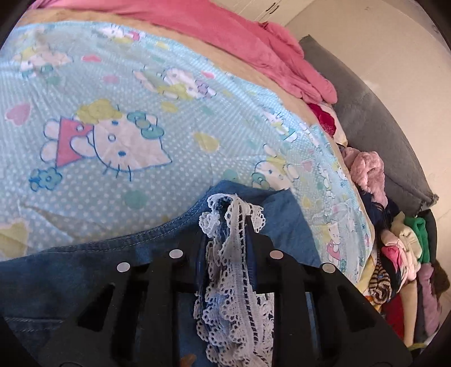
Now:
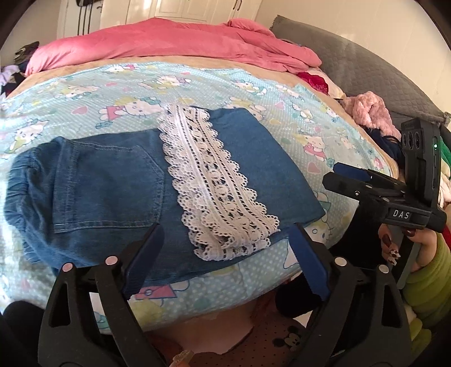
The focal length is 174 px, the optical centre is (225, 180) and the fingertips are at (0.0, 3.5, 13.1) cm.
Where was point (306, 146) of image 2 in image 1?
[329, 244]
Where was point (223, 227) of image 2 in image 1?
out of view
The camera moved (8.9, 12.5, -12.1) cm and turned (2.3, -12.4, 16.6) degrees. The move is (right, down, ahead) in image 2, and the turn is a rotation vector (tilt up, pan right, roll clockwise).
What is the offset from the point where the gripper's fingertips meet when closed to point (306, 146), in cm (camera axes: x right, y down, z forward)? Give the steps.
In image 1: (329, 244)
Lens distortion: too large to triangulate
Estimated depth ≈ 31.8 cm
Right of the camera ≈ 16.3 cm
Down from the camera ≈ -6.8 cm
From the fingertips = (right, down, depth) - fingertips = (16.3, -6.8, 31.8) - (0.0, 3.5, 13.1) = (16.3, -10.3, 18.7) cm
Between the fingers? no
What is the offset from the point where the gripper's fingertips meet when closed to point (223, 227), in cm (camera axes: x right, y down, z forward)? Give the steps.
In image 1: out of view, so can't triangulate
Estimated depth ≈ 14.1 cm
Right of the camera ≈ -0.1 cm
Down from the camera ≈ 4.0 cm
From the fingertips = (right, down, depth) - fingertips = (-0.1, 4.0, 14.1) - (0.0, 3.5, 13.1) = (-0.1, 0.5, 1.0) cm
Between the fingers? maybe
